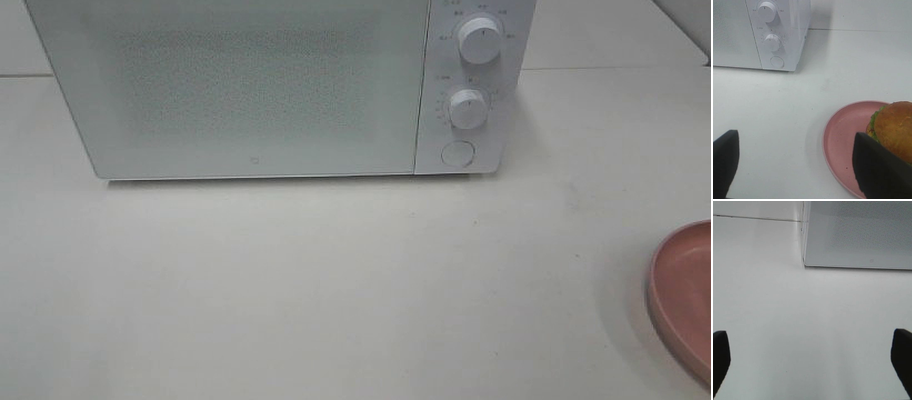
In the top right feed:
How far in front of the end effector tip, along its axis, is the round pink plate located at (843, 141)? That'd be 10 in.
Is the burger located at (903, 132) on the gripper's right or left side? The answer is right.
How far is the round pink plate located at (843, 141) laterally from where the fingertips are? About 4 in right.
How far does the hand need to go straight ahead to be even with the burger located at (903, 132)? About 7 in, forward only.
